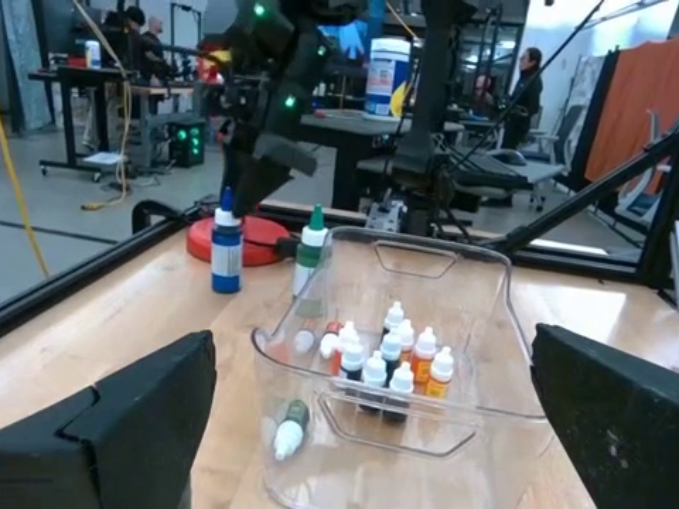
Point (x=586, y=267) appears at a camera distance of 67.7 centimeters.
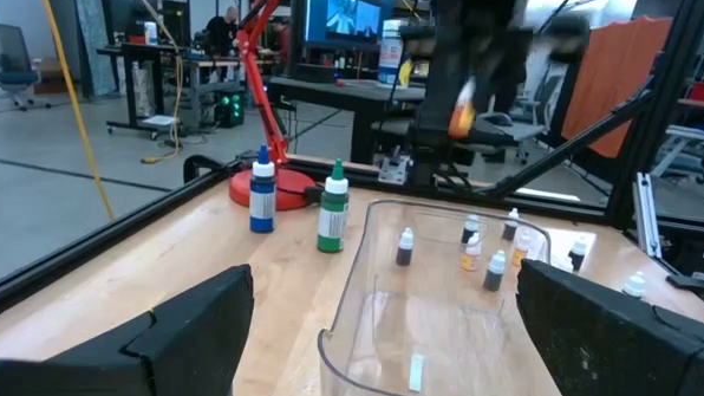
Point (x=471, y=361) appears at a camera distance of 33.0 centimeters.
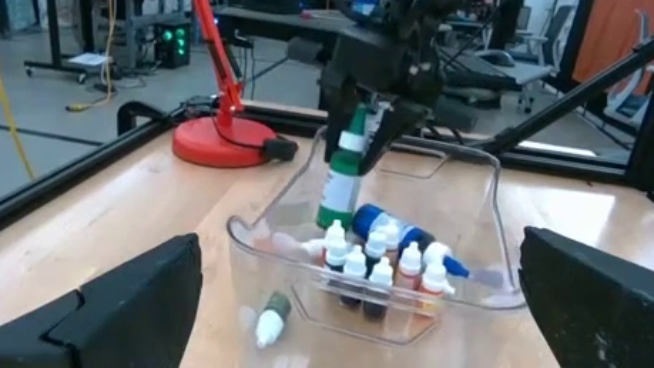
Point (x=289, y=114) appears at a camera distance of 75.5 centimeters.
